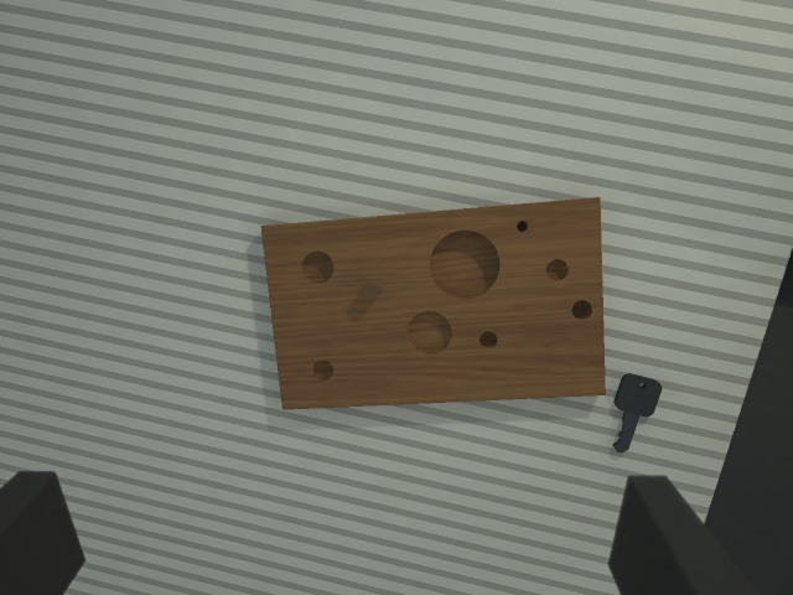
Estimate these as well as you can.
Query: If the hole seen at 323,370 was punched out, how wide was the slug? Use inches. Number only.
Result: 0.5
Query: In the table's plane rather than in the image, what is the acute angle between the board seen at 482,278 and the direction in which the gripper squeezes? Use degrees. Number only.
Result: 5
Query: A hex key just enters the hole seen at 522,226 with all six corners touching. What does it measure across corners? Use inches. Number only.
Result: 0.2
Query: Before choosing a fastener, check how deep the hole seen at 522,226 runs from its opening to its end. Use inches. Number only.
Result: 0.3
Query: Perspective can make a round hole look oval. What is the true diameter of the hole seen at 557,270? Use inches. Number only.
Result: 0.5
